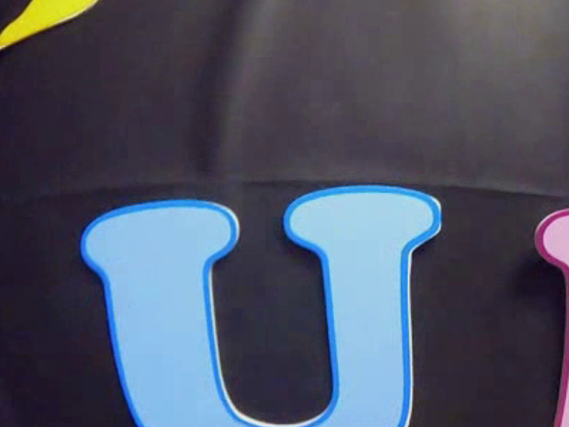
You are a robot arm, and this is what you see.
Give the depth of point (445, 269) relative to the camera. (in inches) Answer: I'd estimate 14.1 inches.
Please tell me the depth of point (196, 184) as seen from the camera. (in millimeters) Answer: 417 millimeters, roughly.
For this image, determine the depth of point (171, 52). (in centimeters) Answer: I'd say 44.9 centimeters.
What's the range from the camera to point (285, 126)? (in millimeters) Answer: Somewhere near 409 millimeters.
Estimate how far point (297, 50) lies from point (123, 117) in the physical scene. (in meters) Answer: I get 0.183 meters.
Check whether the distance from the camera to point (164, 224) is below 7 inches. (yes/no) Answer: no
